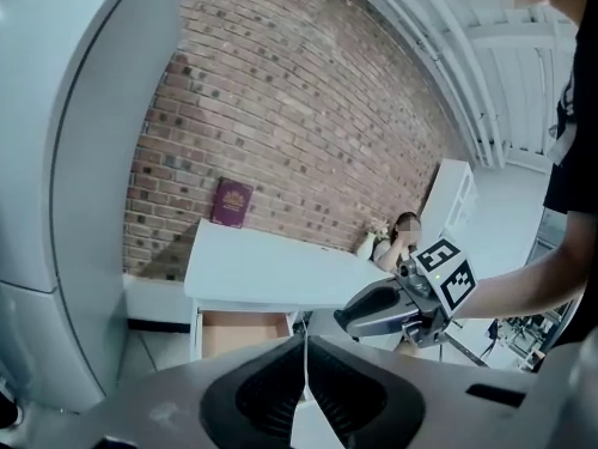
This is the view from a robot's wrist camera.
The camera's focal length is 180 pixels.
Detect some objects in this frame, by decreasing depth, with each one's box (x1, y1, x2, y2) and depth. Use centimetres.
- white shelf cabinet: [420, 159, 477, 248], 131.0 cm
- white vase: [355, 232, 376, 260], 127.0 cm
- dark red book: [210, 177, 254, 229], 80.0 cm

